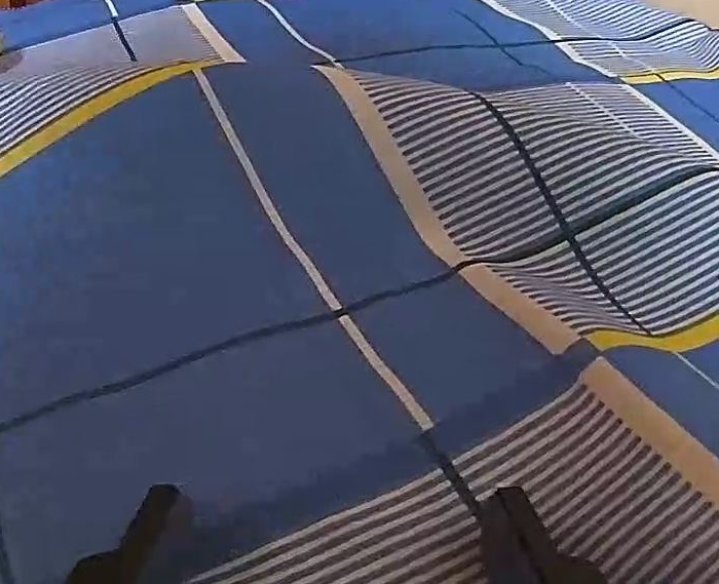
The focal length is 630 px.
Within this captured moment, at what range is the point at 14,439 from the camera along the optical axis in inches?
5.04

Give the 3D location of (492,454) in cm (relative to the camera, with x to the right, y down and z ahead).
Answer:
(2.9, 3.5, 13.3)

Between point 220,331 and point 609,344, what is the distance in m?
0.097

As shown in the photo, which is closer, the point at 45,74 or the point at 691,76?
the point at 45,74

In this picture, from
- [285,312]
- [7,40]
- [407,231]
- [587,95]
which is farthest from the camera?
[7,40]

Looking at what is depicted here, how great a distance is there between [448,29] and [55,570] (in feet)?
1.013

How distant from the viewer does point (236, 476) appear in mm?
127

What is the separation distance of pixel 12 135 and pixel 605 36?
0.322 m

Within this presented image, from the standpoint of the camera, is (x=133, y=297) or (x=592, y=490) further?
(x=133, y=297)

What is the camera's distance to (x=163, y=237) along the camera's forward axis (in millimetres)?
179

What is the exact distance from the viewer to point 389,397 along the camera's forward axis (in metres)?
0.144

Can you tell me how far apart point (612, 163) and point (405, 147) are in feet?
0.219

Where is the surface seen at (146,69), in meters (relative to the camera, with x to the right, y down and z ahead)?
(-0.075, -0.080, 0.205)

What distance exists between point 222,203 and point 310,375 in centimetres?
6.9

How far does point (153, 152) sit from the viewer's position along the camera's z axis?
0.633ft

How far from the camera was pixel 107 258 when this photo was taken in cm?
17.3

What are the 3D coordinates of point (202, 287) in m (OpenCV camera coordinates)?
(-0.042, -0.001, 0.167)

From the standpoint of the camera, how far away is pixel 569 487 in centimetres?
12.5

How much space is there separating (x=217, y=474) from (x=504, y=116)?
0.140 m

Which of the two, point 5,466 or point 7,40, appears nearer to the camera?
point 5,466

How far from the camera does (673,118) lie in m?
0.273

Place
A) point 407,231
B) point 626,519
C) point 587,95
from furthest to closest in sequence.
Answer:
point 587,95
point 407,231
point 626,519

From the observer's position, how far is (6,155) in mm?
196
